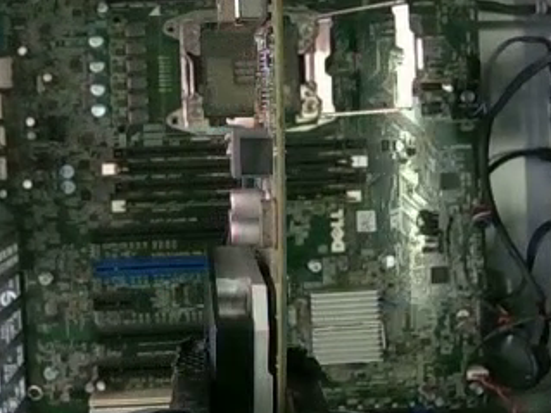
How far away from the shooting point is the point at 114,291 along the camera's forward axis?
0.41 m

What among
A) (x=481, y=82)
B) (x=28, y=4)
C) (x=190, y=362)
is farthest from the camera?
(x=481, y=82)

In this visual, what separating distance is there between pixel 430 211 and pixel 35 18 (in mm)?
268

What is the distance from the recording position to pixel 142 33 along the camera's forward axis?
1.303 ft

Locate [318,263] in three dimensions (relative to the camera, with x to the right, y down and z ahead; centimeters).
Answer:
(2.5, 3.4, 42.3)

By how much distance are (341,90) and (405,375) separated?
181 mm

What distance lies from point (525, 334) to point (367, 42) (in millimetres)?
202

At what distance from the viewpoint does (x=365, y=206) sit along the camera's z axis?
0.43m

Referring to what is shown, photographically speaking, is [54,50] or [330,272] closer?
[54,50]

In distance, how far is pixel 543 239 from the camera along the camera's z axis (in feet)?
1.45

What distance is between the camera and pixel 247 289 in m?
0.14

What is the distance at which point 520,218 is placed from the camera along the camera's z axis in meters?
0.45

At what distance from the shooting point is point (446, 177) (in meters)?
0.43

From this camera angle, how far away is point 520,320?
42.6 centimetres

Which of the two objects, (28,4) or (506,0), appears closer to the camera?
(28,4)

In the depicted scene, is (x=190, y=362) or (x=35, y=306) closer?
(x=190, y=362)

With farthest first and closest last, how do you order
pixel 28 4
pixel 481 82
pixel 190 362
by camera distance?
pixel 481 82 → pixel 28 4 → pixel 190 362

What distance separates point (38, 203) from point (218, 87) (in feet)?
0.42

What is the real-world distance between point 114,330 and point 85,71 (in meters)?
0.16

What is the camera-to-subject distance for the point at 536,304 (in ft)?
1.39

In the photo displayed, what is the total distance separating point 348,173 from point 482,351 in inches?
5.56

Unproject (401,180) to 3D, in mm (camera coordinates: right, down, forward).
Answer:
(77, -16, 427)

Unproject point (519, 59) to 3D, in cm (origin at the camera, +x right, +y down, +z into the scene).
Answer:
(15.3, -9.3, 43.9)
